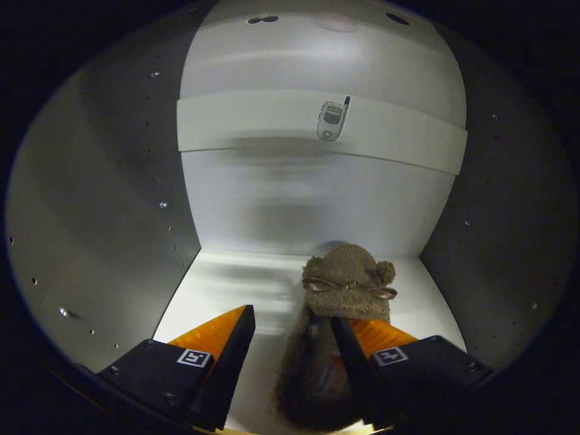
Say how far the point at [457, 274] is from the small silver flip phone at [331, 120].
24.9 cm.
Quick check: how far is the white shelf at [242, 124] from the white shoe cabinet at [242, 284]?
19.8 cm.
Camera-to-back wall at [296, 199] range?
22.1 cm.
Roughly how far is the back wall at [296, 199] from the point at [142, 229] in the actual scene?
16.6 cm.
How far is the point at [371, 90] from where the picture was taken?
14.7 cm.
